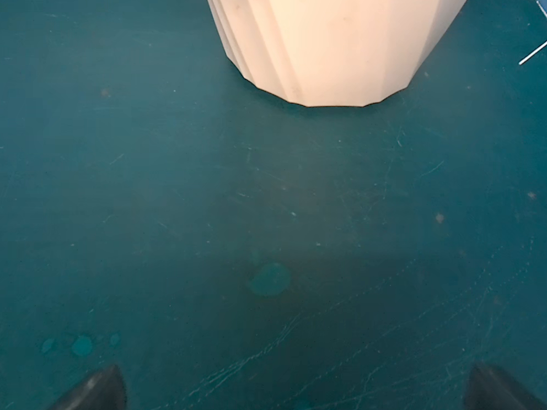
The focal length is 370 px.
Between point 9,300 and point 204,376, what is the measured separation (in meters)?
0.092

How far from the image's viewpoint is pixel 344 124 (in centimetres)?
22.0

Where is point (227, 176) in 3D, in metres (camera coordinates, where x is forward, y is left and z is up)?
(0.201, 0.024, 0.015)

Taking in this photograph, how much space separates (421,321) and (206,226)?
10.9cm

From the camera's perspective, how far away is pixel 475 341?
16.3 cm

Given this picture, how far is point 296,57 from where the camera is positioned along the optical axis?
0.599 ft

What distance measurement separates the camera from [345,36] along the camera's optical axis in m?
0.169

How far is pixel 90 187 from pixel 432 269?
6.94 inches

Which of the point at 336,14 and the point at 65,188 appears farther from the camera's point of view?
the point at 65,188

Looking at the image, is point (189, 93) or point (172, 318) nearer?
point (172, 318)

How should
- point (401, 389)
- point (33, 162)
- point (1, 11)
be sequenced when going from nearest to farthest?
1. point (401, 389)
2. point (33, 162)
3. point (1, 11)

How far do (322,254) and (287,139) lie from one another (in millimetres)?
68

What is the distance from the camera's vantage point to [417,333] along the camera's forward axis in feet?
0.538

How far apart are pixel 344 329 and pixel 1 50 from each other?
268mm

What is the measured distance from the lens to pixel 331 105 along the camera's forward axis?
0.226 meters

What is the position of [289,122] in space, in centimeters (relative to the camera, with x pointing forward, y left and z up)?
(22.0, -1.0, 4.7)

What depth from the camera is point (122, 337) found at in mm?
162

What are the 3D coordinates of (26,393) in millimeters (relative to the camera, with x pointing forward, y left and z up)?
(152, 95, -68)

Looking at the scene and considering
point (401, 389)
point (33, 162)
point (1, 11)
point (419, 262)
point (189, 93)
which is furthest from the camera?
point (1, 11)

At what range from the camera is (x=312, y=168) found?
0.204 meters

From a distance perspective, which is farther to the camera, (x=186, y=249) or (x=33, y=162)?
(x=33, y=162)

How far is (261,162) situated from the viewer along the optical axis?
20.6cm

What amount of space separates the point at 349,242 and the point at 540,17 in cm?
26.7
